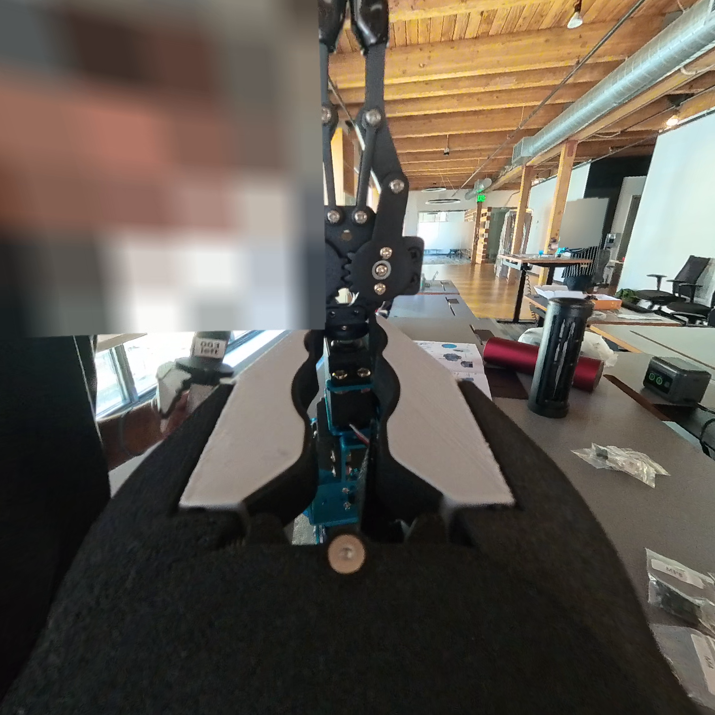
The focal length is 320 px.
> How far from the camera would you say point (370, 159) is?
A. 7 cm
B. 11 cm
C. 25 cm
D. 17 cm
B
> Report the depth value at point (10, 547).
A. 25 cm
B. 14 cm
A
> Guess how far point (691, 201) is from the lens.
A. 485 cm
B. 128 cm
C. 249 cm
A
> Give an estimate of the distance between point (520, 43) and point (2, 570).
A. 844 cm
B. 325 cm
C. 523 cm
C
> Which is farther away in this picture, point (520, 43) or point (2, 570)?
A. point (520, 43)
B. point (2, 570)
A
